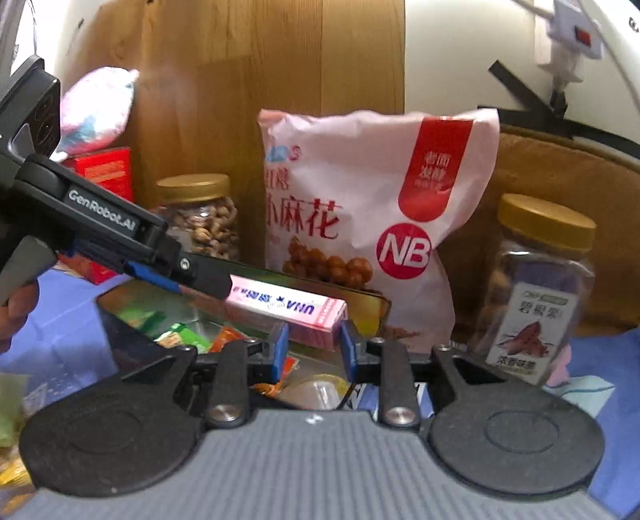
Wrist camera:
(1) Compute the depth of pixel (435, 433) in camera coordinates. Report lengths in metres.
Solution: About 0.047 metres.
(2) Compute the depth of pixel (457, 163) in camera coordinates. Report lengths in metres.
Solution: About 0.206 metres.
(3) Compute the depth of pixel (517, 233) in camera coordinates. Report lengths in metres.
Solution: About 0.178 metres.
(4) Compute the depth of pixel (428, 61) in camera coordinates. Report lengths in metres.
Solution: About 0.234 metres.
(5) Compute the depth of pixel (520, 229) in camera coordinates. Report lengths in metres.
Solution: About 0.175 metres.
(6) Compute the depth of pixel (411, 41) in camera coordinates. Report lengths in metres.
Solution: About 0.232 metres.
